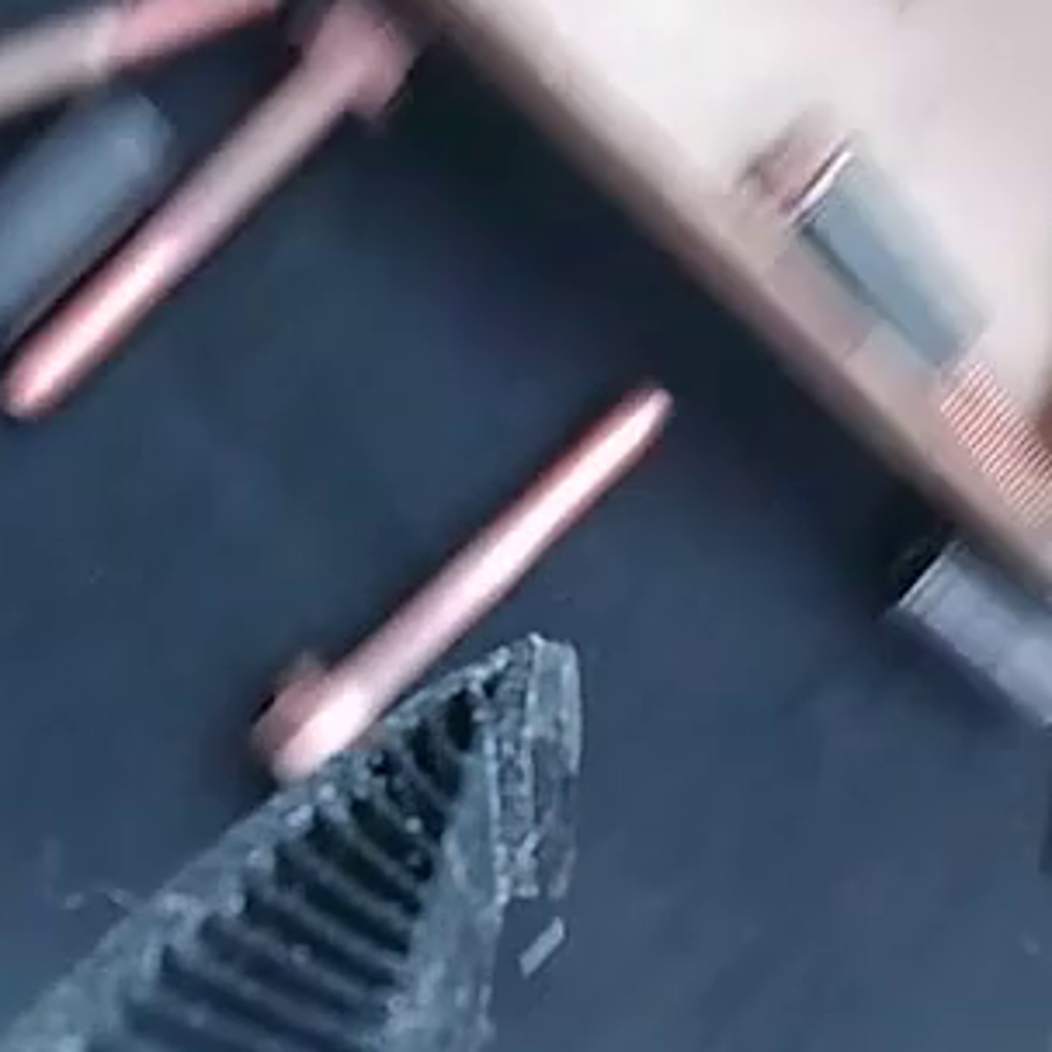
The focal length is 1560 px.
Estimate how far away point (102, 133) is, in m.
0.224
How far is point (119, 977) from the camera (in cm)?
9.0
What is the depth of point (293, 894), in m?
0.099
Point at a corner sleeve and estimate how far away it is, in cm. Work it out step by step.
Position in the image: (984, 619)
Endpoints: (978, 675), (1031, 598)
Apparent size = √((1031 - 978)² + (675 - 598)²) = 93 px
Physical size ≈ 1.6 cm
Depth = focal length × physical size / apparent size = 1560 × 1.6 / 93 = 26.8 cm
